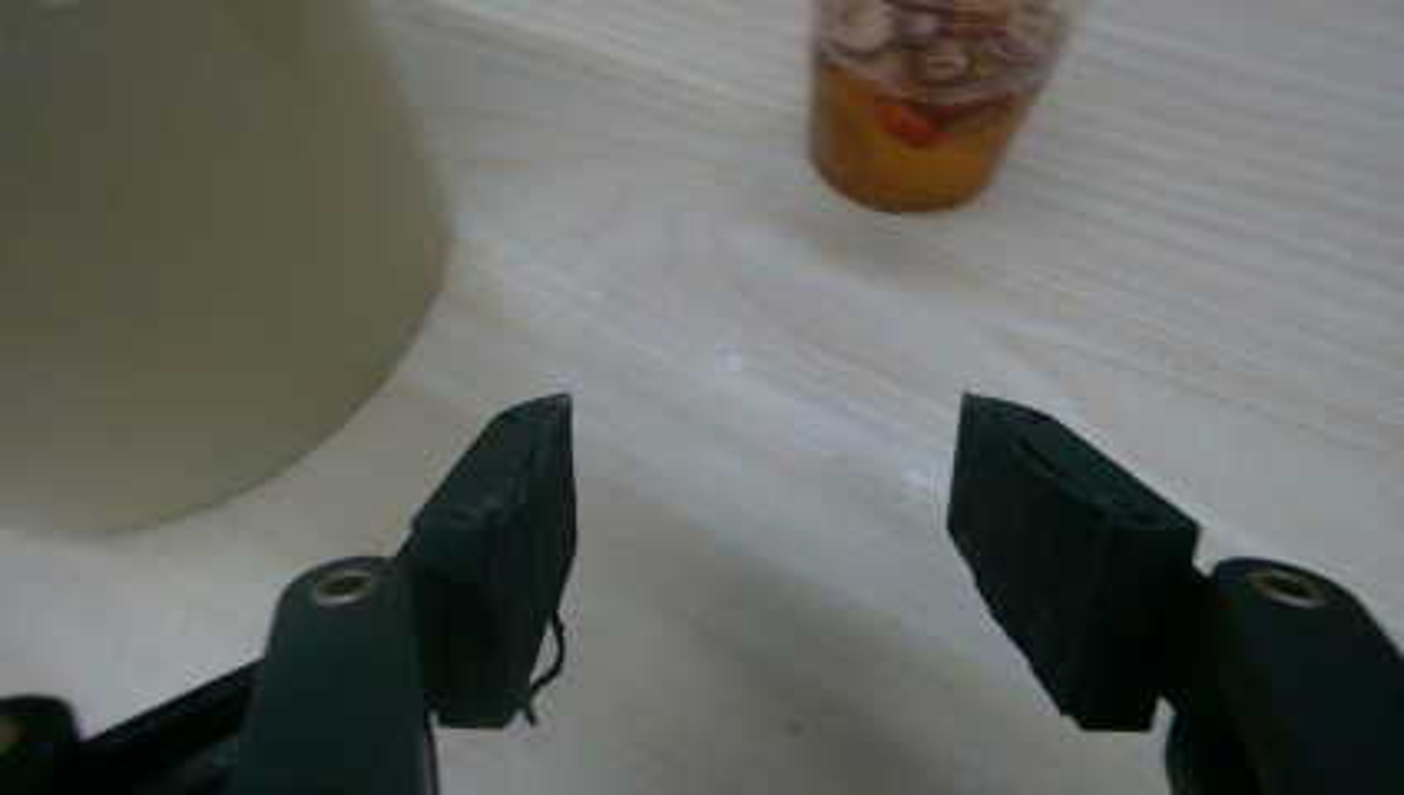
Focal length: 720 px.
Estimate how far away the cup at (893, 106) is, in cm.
15.3
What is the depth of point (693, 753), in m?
0.126
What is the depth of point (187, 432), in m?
0.131
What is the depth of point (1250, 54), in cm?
20.1
